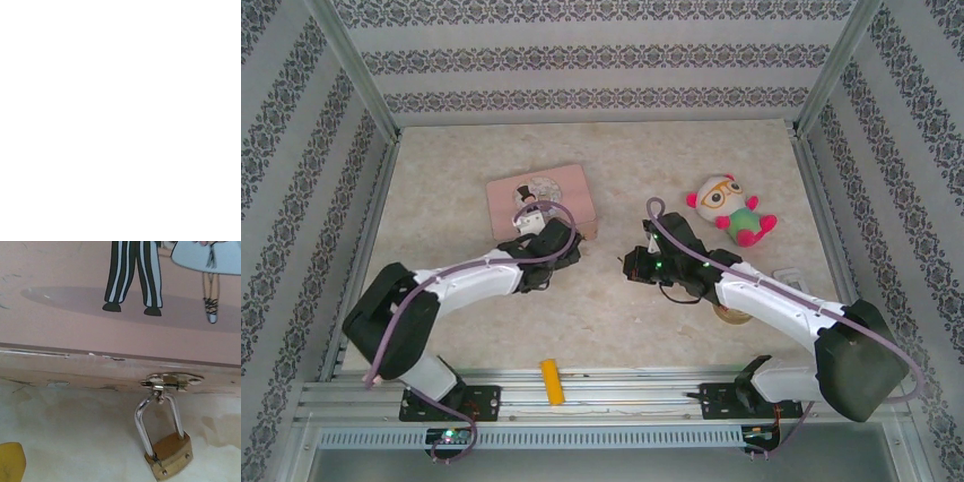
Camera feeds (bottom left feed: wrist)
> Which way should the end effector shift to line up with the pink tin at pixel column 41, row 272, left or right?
The lateral correction needed for the pink tin at pixel column 41, row 272 is to the left.
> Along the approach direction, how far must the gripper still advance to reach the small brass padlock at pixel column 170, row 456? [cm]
The approach depth from the fingertips to the small brass padlock at pixel column 170, row 456 is about 2.7 cm.
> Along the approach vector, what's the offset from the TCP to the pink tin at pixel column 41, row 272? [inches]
The axial distance from the jaws to the pink tin at pixel column 41, row 272 is 0.6 in.
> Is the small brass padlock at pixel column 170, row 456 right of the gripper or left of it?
Relative to my fingers, the small brass padlock at pixel column 170, row 456 is on my right.
